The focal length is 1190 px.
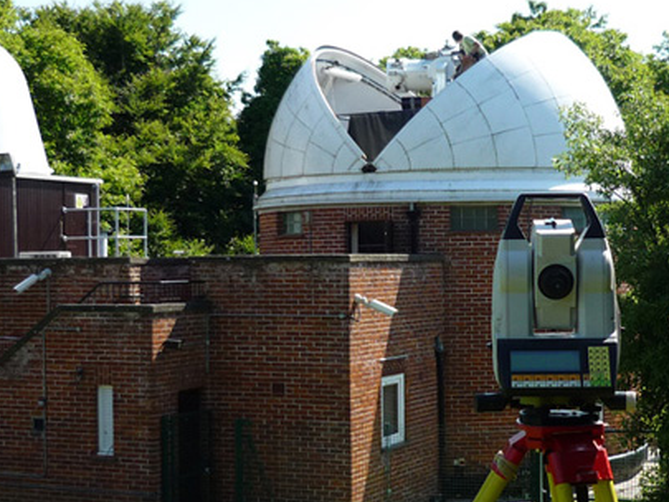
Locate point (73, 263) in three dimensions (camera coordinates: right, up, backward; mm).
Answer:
(-4136, -199, -19111)

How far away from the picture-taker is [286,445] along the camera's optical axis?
700 inches

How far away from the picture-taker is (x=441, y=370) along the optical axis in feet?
68.7

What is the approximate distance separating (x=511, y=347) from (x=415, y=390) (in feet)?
51.1

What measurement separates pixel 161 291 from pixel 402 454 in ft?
15.4

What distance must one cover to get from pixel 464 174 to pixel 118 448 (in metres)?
8.36

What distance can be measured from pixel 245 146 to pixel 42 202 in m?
26.5

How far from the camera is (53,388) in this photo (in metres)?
17.8

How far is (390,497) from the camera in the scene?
1860 centimetres

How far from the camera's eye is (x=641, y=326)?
1123 centimetres

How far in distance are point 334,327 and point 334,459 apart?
6.34 feet

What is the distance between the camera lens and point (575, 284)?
446 centimetres

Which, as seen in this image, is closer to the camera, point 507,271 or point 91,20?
point 507,271

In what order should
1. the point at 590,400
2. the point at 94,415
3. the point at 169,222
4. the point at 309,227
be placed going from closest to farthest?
the point at 590,400, the point at 94,415, the point at 309,227, the point at 169,222

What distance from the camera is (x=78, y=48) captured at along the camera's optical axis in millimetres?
36725

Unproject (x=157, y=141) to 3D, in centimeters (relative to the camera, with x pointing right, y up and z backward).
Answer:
(-652, 406, -4436)

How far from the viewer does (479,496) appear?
4657 mm

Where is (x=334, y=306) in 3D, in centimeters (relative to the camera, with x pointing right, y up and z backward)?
(1, -82, -1758)

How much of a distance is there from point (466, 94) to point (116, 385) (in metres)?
8.93

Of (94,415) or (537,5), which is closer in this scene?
(94,415)

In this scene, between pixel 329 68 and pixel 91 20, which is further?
pixel 91 20

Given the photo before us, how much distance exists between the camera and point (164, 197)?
44.6 meters

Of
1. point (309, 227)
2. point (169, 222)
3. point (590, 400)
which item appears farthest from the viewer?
point (169, 222)
